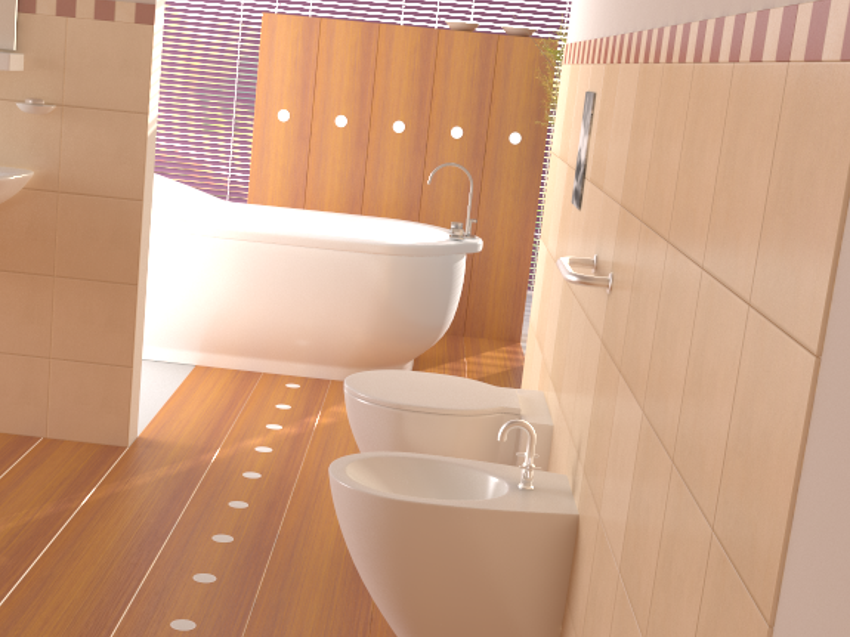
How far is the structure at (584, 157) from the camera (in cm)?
318.4
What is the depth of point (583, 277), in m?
2.620
